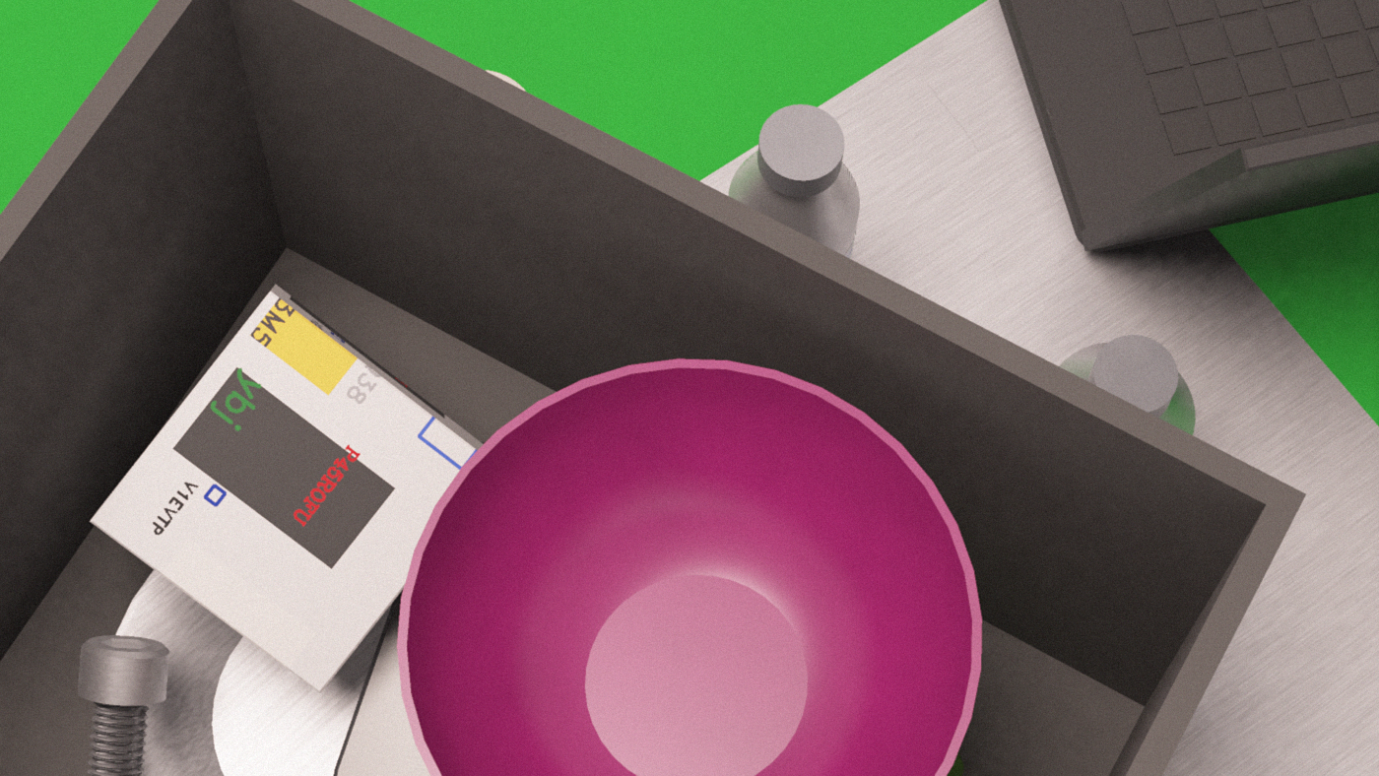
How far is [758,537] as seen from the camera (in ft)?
3.19

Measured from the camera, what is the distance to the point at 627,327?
3.396 feet

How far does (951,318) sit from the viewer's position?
2.980 ft

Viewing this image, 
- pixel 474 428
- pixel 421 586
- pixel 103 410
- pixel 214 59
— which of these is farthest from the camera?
pixel 474 428

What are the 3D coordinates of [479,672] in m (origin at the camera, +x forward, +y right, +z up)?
(0.943, -0.069, -0.093)

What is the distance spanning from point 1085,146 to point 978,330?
0.28 meters

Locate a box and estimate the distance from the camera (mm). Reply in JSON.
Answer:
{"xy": [291, 488], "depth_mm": 1014}

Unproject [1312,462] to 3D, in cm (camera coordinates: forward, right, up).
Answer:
(113.0, 24.4, -2.9)

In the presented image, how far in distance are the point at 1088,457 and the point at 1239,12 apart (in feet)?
1.11

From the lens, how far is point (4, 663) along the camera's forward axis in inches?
42.57

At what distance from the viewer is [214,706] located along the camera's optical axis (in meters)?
1.07

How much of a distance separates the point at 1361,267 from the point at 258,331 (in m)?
0.45

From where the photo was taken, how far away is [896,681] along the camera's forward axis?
3.084 feet

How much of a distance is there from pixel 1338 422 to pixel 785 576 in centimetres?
28.4

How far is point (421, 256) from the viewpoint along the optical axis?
3.551ft

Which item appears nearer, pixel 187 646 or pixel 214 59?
pixel 214 59

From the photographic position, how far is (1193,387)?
1141 millimetres

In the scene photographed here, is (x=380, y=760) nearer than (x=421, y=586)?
No
